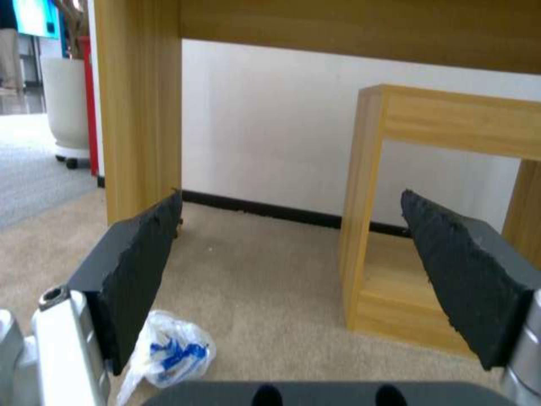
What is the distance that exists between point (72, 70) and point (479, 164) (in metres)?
1.961

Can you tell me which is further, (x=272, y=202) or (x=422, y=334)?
(x=272, y=202)

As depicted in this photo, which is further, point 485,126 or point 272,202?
point 272,202

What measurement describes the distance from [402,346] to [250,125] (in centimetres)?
85.1

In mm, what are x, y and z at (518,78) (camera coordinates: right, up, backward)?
(901, 347, -991)

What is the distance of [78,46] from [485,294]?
1.985m

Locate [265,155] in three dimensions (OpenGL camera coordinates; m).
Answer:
(-0.026, 0.164, -1.214)

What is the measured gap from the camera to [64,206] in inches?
45.41

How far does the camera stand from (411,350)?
0.655 meters

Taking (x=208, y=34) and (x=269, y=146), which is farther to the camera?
(x=269, y=146)

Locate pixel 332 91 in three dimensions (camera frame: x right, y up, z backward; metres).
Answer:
(0.250, 0.348, -1.118)

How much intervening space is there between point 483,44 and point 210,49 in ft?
3.166

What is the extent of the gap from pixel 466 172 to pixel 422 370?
2.462 ft

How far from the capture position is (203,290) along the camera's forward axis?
0.775 metres

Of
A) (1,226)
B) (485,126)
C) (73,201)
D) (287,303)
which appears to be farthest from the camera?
(73,201)

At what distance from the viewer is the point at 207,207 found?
127.5 centimetres

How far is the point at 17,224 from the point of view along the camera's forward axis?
98.4 cm

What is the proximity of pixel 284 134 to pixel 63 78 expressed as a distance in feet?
4.032

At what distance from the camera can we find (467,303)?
8.9 centimetres

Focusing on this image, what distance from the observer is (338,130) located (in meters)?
1.145

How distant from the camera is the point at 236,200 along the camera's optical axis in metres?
1.268

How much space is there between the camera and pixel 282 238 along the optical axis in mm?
1096

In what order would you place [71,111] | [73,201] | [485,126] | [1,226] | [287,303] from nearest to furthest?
[485,126] → [287,303] → [1,226] → [73,201] → [71,111]
